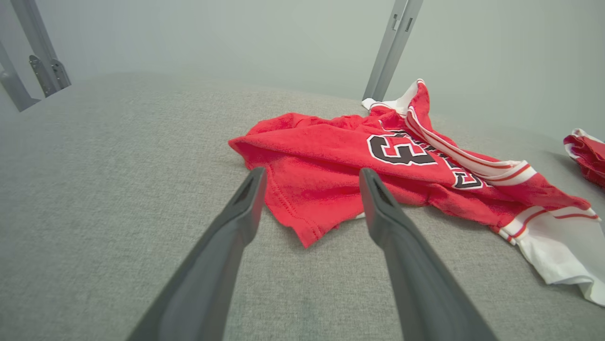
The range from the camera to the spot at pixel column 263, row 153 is 0.226 metres.
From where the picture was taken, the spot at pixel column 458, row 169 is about 0.250 metres away.
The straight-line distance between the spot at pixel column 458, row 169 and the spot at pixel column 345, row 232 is 0.148 metres.
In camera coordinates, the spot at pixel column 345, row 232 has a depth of 0.209 metres.
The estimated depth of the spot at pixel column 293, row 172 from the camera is 0.211 metres.
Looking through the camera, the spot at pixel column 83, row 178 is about 0.207 metres away.
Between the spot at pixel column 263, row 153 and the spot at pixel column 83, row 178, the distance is 0.172 metres.
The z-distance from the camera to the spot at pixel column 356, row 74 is 0.718 metres.
